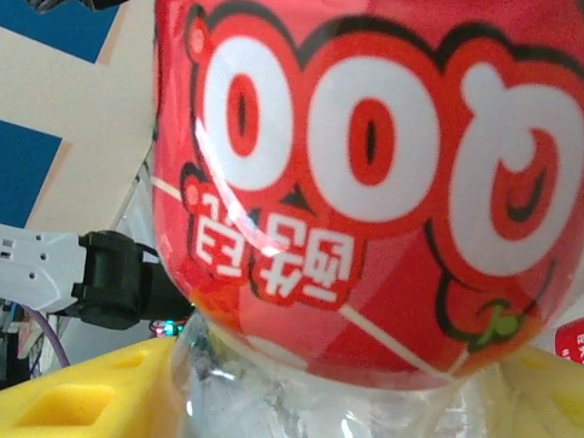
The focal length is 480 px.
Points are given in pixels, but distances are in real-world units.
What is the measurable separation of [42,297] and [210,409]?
0.407 metres

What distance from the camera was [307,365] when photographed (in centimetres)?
6.7

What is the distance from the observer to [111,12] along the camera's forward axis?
63.0cm

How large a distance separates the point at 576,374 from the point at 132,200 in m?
0.779

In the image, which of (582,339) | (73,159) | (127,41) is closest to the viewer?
(582,339)

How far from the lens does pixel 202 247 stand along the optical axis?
0.216ft

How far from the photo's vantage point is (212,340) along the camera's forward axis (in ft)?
0.267

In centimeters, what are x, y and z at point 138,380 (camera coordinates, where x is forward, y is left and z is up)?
(7.7, 2.4, -2.5)

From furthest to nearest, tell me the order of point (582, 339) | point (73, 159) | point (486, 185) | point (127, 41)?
point (73, 159)
point (127, 41)
point (582, 339)
point (486, 185)

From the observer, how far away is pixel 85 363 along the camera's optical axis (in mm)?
84

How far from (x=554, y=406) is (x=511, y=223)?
1.15 inches

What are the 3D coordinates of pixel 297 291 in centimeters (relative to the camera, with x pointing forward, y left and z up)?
(6.1, -0.1, -0.9)

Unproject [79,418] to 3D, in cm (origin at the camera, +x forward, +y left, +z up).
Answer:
(7.7, 3.3, -3.1)

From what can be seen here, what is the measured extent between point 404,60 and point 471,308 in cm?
3.3

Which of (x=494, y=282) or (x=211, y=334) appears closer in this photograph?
(x=494, y=282)

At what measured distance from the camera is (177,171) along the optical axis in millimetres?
65

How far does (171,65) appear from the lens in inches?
2.42

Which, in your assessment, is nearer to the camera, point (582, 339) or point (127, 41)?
point (582, 339)

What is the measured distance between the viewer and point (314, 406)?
7.3 centimetres

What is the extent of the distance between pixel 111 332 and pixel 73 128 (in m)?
0.297

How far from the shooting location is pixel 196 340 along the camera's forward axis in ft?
0.278

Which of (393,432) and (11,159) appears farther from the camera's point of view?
(11,159)
